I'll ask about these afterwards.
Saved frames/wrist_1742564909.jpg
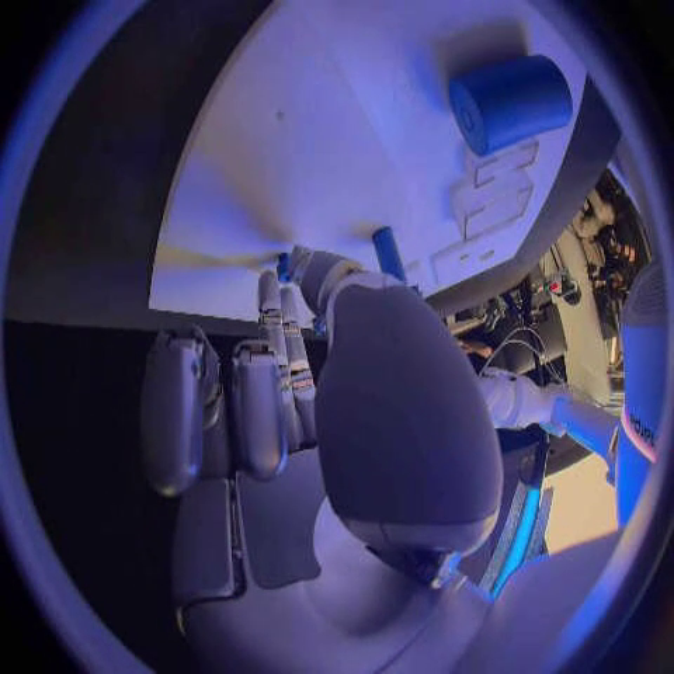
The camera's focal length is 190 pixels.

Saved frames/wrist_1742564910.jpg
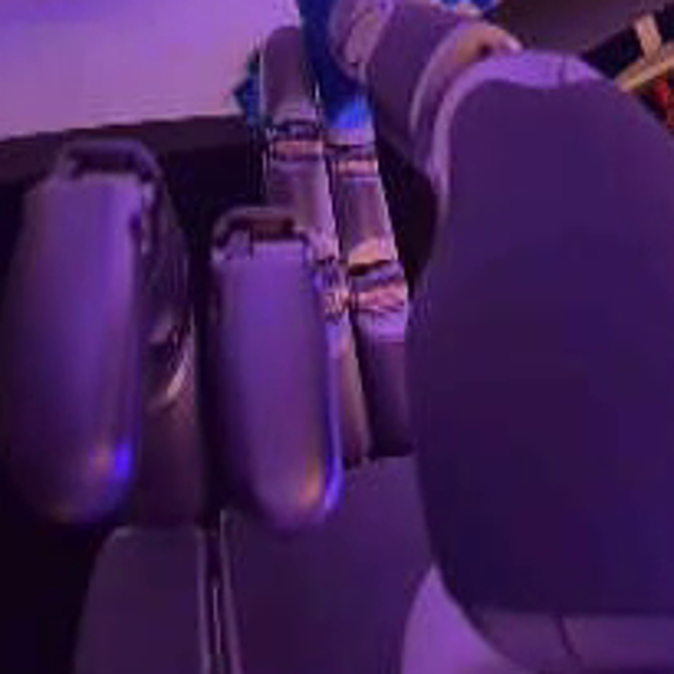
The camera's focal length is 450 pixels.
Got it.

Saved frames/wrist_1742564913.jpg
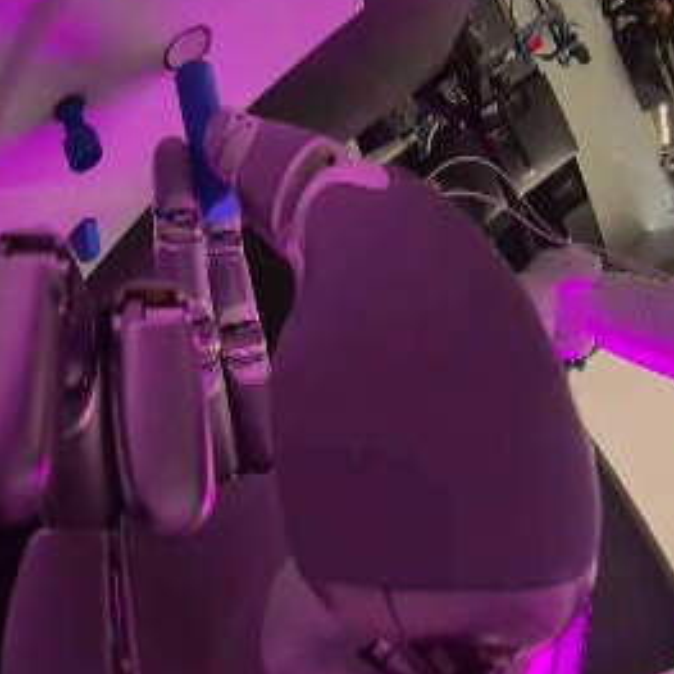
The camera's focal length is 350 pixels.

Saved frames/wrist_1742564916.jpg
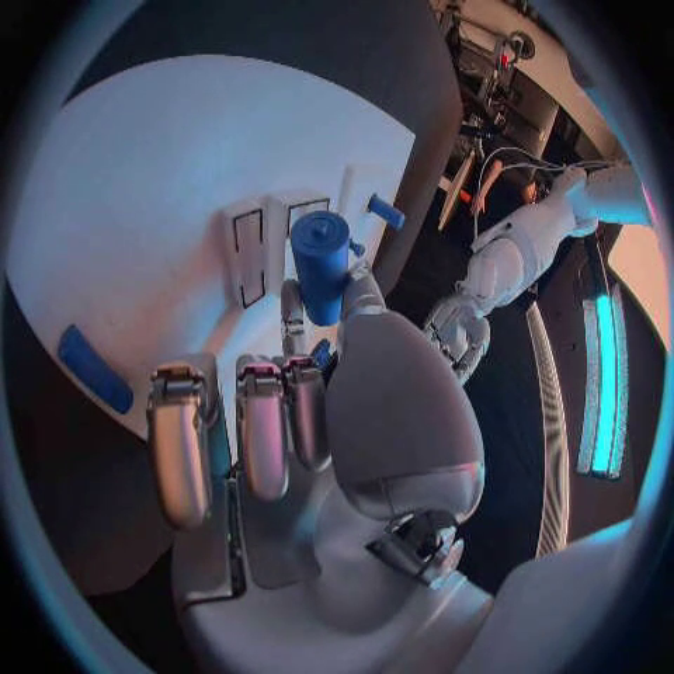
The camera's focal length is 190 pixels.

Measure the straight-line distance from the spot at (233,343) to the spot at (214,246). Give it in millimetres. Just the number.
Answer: 73
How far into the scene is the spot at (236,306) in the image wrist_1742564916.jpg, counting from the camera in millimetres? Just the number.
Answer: 131
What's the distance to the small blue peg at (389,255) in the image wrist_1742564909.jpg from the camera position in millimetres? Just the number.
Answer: 124
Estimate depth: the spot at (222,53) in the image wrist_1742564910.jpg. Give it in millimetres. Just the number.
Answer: 231
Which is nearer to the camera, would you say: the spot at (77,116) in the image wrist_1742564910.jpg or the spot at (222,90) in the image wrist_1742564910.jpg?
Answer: spot at (77,116) in the image wrist_1742564910.jpg
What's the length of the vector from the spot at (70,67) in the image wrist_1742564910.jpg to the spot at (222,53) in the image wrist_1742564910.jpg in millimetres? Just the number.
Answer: 86
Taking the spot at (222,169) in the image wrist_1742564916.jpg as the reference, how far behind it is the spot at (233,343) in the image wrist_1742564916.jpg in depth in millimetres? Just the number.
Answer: 75
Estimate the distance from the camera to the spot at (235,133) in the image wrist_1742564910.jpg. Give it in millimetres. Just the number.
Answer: 394
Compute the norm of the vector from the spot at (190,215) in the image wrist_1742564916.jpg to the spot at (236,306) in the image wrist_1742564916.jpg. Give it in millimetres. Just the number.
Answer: 67
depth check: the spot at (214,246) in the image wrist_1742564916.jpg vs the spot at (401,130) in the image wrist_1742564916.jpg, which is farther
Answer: spot at (401,130) in the image wrist_1742564916.jpg
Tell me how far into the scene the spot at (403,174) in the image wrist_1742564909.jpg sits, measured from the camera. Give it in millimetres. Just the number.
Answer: 98
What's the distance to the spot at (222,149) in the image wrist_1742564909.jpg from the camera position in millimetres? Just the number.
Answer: 61
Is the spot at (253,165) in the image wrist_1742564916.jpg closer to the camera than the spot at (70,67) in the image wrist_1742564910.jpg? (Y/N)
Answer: Y.
